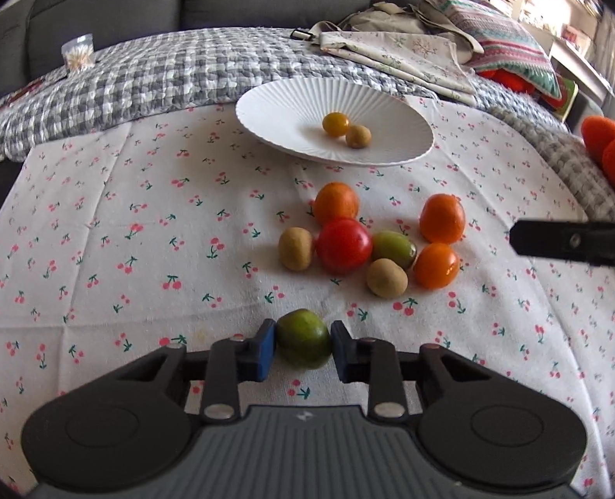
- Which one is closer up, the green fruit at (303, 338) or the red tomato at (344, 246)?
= green fruit
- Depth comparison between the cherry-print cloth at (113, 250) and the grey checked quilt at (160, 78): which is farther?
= grey checked quilt
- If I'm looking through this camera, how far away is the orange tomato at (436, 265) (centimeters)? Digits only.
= 18.9
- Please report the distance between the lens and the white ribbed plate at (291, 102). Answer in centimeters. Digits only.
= 32.8
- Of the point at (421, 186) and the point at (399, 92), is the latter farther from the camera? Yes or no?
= Yes
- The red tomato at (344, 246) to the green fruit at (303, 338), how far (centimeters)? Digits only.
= 7.4
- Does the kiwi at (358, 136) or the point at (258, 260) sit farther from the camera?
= kiwi at (358, 136)
